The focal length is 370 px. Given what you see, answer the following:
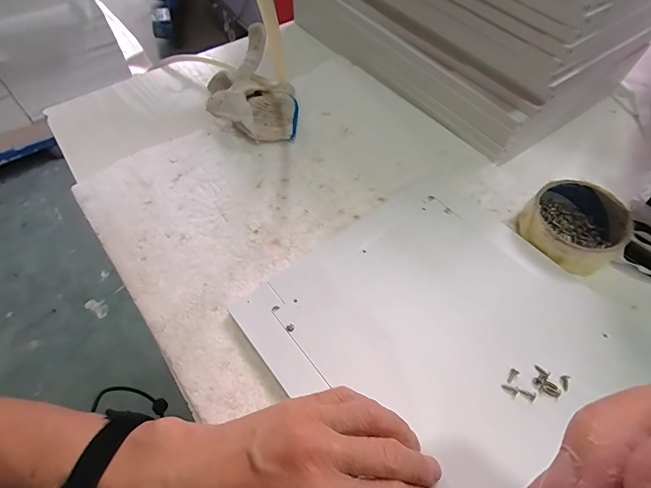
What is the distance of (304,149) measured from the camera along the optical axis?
0.443m

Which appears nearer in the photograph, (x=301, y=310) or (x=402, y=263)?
(x=301, y=310)

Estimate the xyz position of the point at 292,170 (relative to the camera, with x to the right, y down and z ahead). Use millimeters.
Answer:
(-37, -82, 420)

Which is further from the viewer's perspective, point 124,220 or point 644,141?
point 644,141

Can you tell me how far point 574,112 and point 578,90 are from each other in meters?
0.078

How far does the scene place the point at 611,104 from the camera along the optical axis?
0.518m

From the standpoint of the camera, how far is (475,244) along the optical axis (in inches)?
13.95

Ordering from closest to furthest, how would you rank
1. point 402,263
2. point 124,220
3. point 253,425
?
point 253,425, point 402,263, point 124,220

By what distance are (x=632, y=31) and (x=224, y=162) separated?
17.85 inches

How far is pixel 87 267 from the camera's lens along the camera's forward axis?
1339mm

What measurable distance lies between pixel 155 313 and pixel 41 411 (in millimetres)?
100

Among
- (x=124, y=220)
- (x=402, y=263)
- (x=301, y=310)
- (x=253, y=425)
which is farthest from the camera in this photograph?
(x=124, y=220)

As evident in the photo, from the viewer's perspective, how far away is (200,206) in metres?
0.392

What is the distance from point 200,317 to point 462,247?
248 mm

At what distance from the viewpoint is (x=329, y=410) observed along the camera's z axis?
0.233m

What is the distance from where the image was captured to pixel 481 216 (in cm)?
37.2

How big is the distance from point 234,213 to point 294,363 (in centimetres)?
17.3

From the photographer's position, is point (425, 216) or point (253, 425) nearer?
point (253, 425)

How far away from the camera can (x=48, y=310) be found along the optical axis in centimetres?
126.9

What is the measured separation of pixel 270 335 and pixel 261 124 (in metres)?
0.256

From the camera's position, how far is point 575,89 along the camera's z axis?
40.9 centimetres

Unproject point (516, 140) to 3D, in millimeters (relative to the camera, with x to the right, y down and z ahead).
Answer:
(208, -113, 408)

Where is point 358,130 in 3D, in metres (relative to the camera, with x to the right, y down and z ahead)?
(0.040, -0.139, 0.458)
